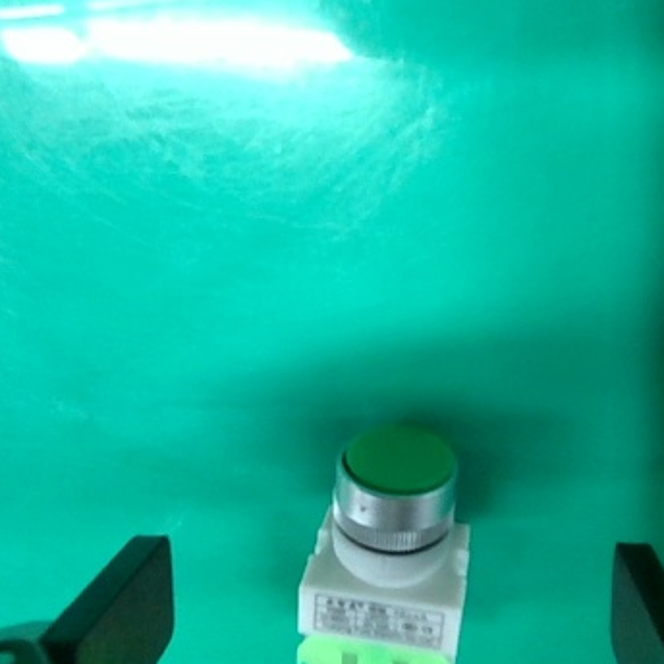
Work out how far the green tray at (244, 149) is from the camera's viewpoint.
158 mm
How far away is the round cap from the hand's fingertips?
22 mm
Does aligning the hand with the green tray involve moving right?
No
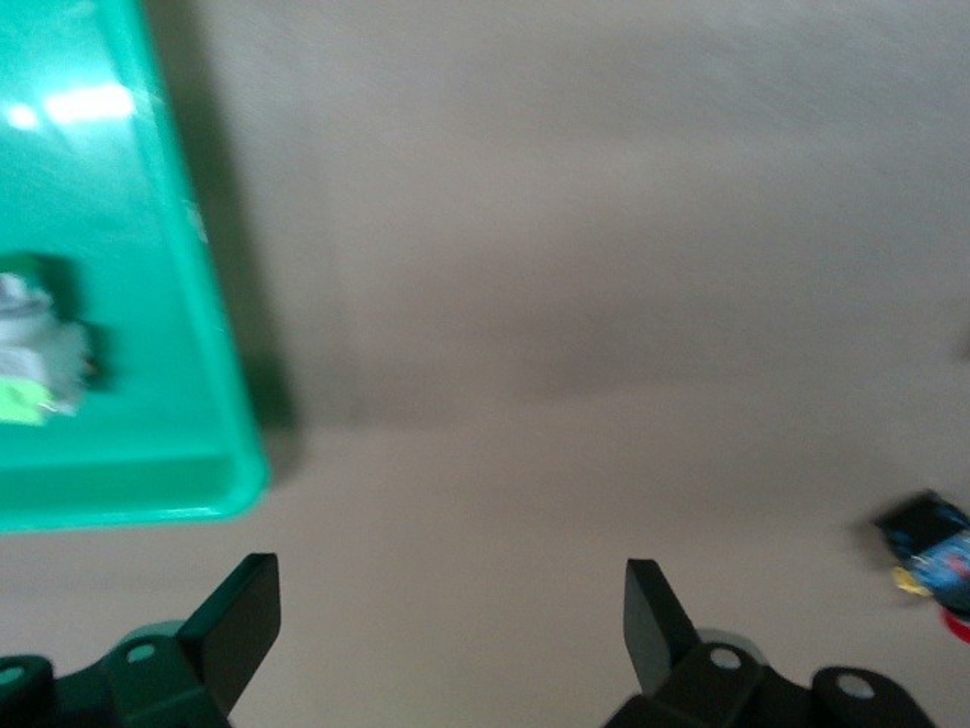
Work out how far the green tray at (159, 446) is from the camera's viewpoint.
273 mm
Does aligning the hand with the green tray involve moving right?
No
